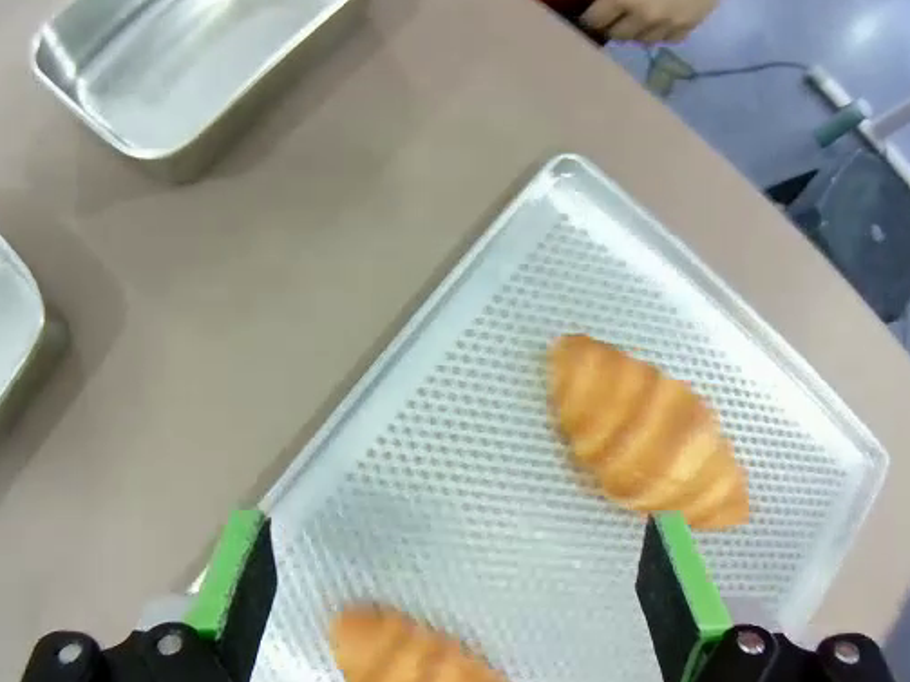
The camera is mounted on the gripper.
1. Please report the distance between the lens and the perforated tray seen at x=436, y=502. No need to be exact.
33 centimeters, roughly.
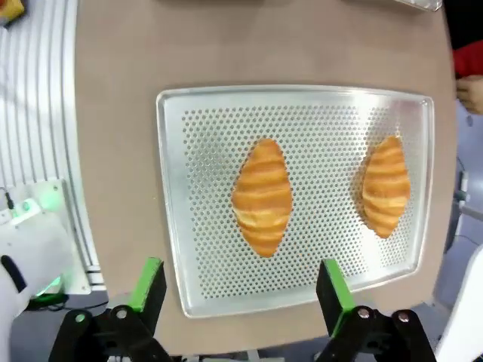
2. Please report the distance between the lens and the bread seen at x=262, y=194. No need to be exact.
30 centimeters, roughly.
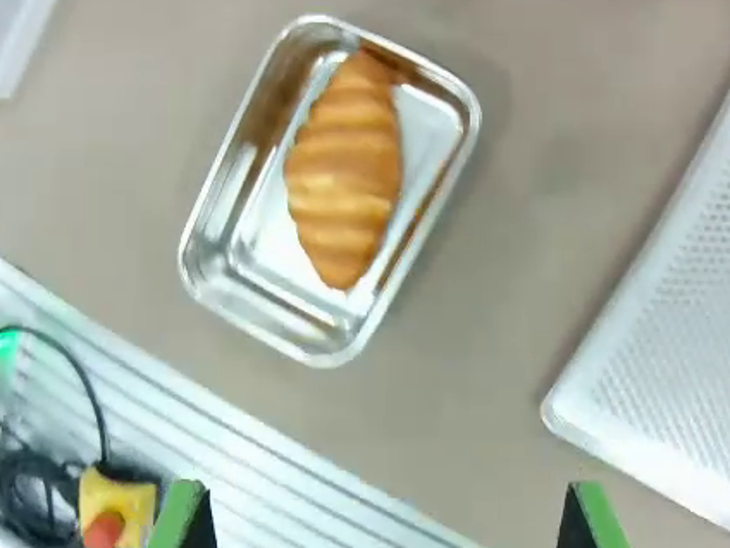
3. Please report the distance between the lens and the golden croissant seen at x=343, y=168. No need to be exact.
35 centimeters, roughly.
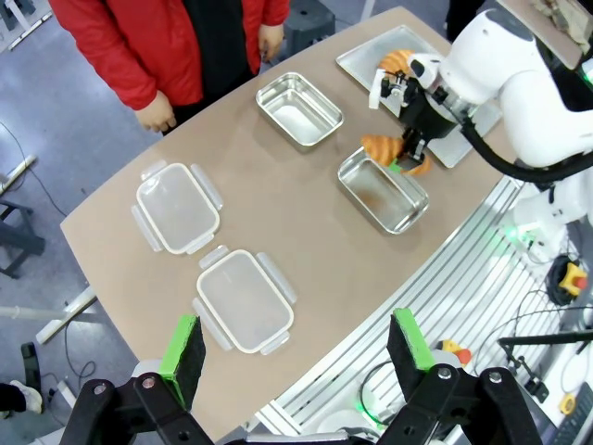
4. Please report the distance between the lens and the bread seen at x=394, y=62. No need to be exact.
78 centimeters, roughly.
